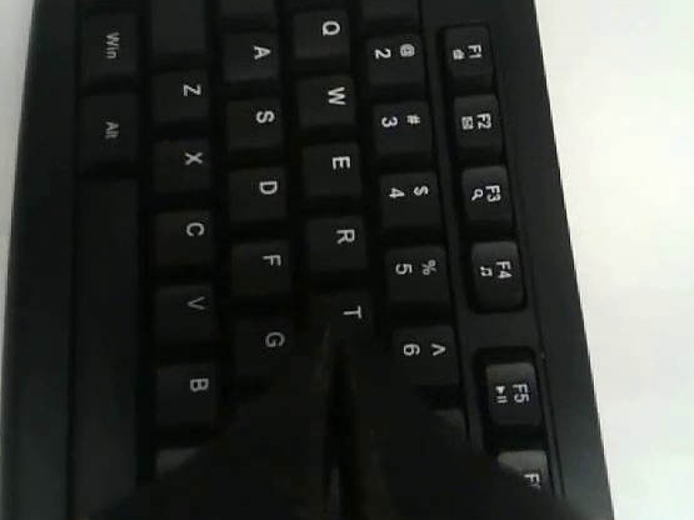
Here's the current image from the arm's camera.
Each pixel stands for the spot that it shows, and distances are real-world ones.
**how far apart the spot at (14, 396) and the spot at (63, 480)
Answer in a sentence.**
My estimate is 1.0 in.

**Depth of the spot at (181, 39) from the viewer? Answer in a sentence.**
It's 6.2 in away.

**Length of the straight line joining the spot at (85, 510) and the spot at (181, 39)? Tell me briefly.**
Roughly 4.6 in.

